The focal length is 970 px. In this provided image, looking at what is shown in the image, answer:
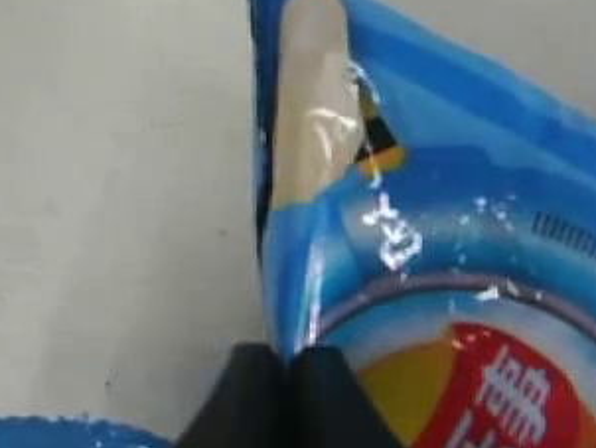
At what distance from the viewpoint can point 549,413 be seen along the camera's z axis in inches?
5.11

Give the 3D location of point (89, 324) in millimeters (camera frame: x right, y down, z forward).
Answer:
(-37, 18, 175)

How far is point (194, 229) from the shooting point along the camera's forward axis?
0.573 ft

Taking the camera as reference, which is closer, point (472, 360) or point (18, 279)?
point (472, 360)

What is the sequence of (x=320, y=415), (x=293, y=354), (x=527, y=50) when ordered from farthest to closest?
(x=527, y=50) → (x=293, y=354) → (x=320, y=415)

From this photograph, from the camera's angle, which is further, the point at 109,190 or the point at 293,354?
the point at 109,190

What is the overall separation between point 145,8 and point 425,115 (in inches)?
2.66

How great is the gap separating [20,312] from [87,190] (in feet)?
0.08

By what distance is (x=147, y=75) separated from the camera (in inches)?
6.86

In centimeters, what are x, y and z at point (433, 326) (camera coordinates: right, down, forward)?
(1.8, 1.3, 12.9)

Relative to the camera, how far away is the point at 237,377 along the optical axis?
0.10 meters

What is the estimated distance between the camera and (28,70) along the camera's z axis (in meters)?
0.17

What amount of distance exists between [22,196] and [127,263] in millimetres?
23

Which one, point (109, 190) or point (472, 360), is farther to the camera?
point (109, 190)

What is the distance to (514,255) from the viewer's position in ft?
0.43

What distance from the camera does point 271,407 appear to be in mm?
99

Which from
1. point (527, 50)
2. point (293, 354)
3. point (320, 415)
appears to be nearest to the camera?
point (320, 415)

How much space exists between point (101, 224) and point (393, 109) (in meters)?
0.07

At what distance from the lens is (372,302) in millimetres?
129

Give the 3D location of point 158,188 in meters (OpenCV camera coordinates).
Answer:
(-0.025, -0.006, 0.175)

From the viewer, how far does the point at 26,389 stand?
17.5 cm

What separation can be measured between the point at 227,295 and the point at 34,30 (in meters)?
0.06
